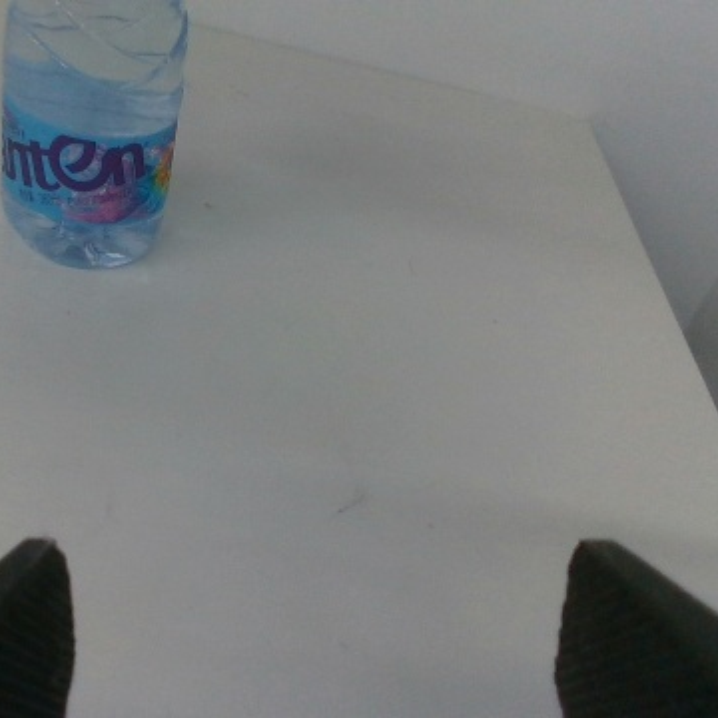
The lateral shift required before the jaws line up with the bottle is seven centimetres to the left.
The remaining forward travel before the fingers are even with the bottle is twenty-four centimetres.
